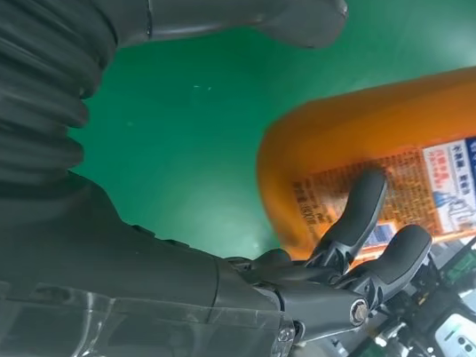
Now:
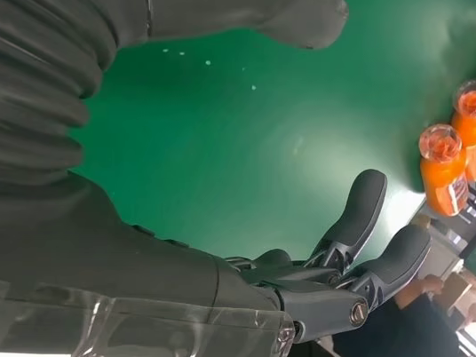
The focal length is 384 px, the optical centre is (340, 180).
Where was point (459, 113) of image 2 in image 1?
hidden
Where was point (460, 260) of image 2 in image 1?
out of view
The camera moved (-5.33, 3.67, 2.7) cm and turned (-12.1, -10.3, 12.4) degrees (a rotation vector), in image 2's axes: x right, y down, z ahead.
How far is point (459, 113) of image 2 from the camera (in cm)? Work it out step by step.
Same point in image 1: hidden, so can't triangulate
Estimated depth ≈ 36.2 cm
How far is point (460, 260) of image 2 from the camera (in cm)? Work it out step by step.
Same point in image 1: out of view, so can't triangulate
Estimated depth ≈ 91.3 cm
